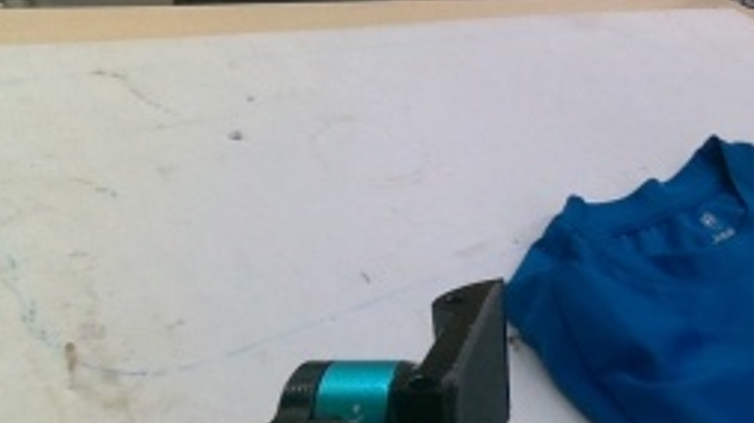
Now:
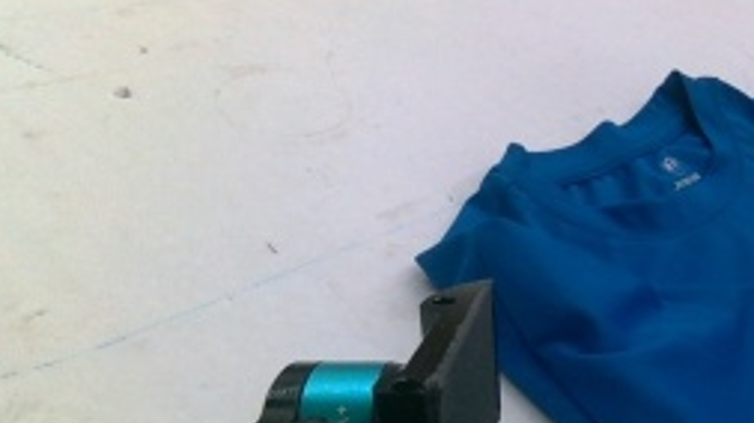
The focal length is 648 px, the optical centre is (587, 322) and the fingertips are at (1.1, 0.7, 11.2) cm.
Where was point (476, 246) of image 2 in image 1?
[551, 287]
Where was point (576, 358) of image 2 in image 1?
[635, 386]
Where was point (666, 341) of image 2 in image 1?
[711, 374]
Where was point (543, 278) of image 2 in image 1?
[608, 315]
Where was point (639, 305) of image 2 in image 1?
[686, 343]
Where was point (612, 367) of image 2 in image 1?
[666, 395]
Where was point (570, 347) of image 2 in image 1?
[630, 375]
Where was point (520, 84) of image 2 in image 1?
[574, 142]
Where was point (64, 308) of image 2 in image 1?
[198, 320]
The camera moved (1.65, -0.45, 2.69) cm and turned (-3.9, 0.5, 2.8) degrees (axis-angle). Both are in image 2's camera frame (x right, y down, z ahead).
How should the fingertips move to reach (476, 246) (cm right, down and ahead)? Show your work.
Match in image 1: (551, 287)
Lens distortion: small
Without the rotation = (551, 287) rotated by (3.9, -0.5, -2.8) degrees = (542, 244)
Shift in x = 542 - 476 = 66 px
Pixels from centre = 542 - 587 = -45 px
Depth = (focal length * move right - pixels from centre * move ahead) / shift = (648 * 1.65 - (-45) * 2.69) / 66 = (1069.2 - (-121.05)) / 66 = 1190.25 / 66 = 18.0 cm
Right of the camera = (x - centre x) * depth / focal length = (476 - 587) * 18.0 / 648 = -3.1 cm
Down from the camera = (y - centre y) * depth / focal length = (246 - 322) * 18.0 / 648 = -2.1 cm
Offset = (right, down, depth) - fingertips = (-3.1, -2.1, 18.0) - (1.1, 0.7, 11.2) = (-4.2, -2.8, 6.8) cm
Is that point where the fingertips would close? no
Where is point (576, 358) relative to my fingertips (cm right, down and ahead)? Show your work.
Match in image 1: (635, 386)
Lens distortion: small
Without the rotation = (635, 386) rotated by (3.9, -0.5, -2.8) degrees = (631, 339)
Shift in x = 631 - 576 = 55 px
Pixels from centre = 631 - 587 = 44 px
Depth = (focal length * move right - pixels from centre * move ahead) / shift = (648 * 1.65 - 44 * 2.69) / 55 = (1069.2 - 118.36) / 55 = 950.84 / 55 = 17.3 cm
Right of the camera = (x - centre x) * depth / focal length = (576 - 587) * 17.3 / 648 = -0.3 cm
Down from the camera = (y - centre y) * depth / focal length = (358 - 322) * 17.3 / 648 = 1.0 cm
Offset = (right, down, depth) - fingertips = (-0.3, 1.0, 17.3) - (1.1, 0.7, 11.2) = (-1.4, 0.3, 6.1) cm
Is that point where the fingertips would close? no
